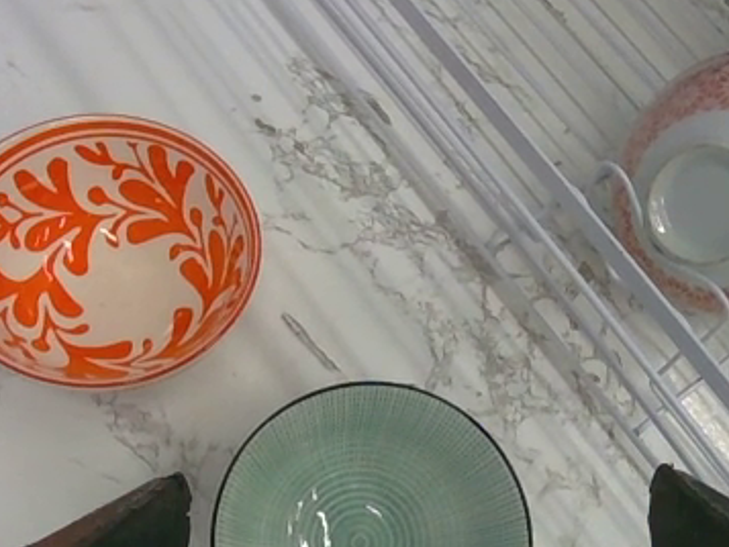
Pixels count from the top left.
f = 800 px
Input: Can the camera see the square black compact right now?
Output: nope
